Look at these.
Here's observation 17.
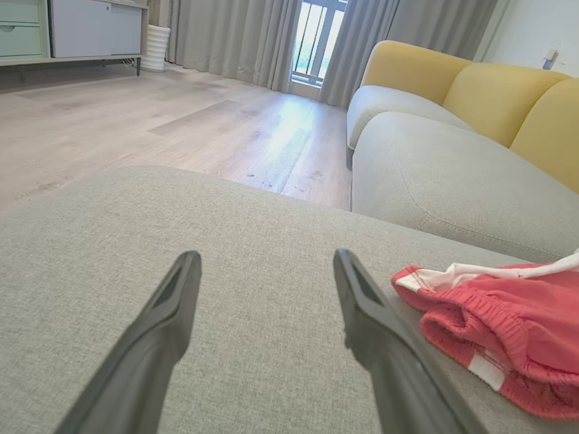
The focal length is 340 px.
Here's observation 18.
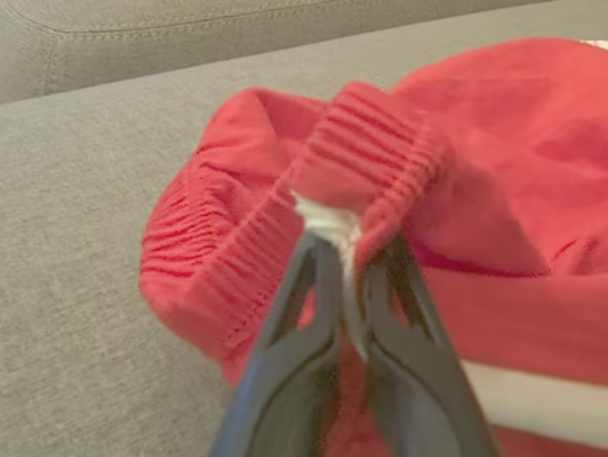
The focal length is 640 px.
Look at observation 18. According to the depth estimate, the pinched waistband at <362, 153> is 0.1 metres from the camera.
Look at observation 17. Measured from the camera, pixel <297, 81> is 3.6 metres away.
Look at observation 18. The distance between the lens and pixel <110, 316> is 0.2 metres.
